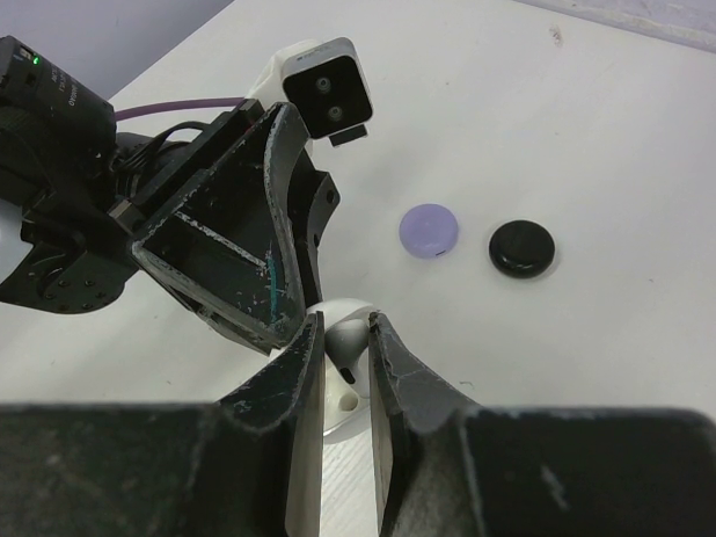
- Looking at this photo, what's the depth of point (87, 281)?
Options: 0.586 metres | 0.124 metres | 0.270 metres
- 0.270 metres
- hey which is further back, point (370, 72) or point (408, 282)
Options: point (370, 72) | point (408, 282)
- point (370, 72)
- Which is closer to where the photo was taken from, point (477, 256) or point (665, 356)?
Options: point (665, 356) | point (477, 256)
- point (665, 356)
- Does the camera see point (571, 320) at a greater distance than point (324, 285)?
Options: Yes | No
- No
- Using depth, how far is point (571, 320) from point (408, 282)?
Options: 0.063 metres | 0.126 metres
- 0.126 metres
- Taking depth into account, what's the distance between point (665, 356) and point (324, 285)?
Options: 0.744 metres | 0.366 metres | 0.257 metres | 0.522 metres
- 0.257 metres
